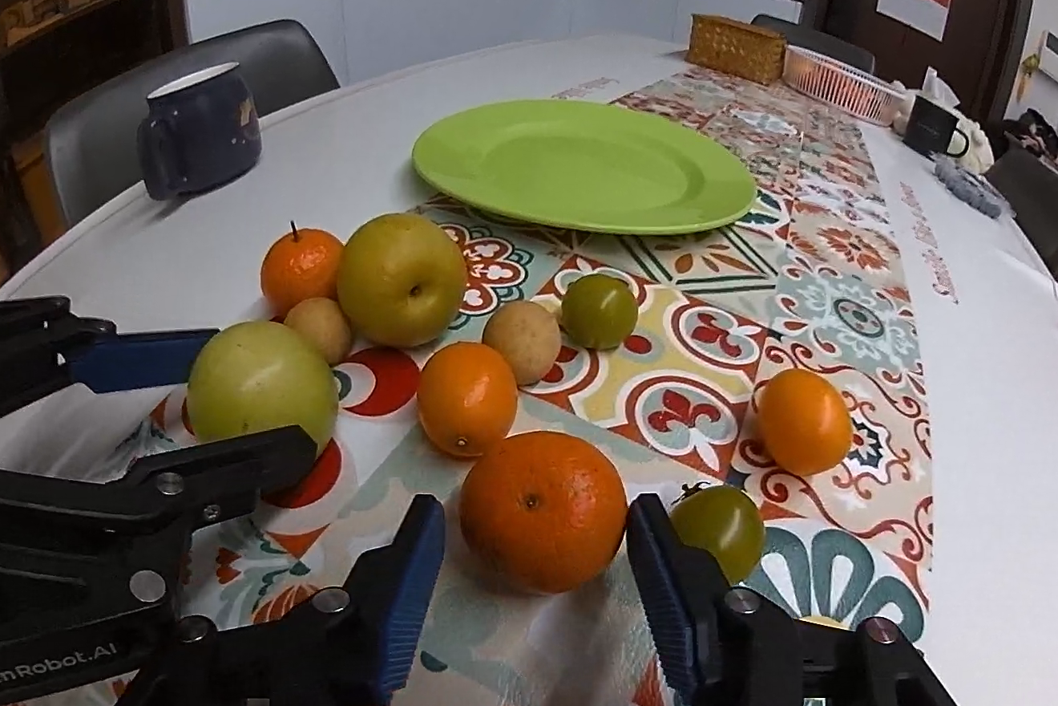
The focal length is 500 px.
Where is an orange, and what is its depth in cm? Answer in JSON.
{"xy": [543, 503], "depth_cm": 10.9}
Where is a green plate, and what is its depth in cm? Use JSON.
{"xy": [552, 163], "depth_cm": 30.9}
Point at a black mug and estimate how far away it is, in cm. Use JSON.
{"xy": [200, 130], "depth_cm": 25.8}
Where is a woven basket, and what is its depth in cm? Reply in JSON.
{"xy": [749, 50], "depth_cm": 65.6}
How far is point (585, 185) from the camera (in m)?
0.284
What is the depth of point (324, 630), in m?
0.068
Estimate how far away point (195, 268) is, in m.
0.226
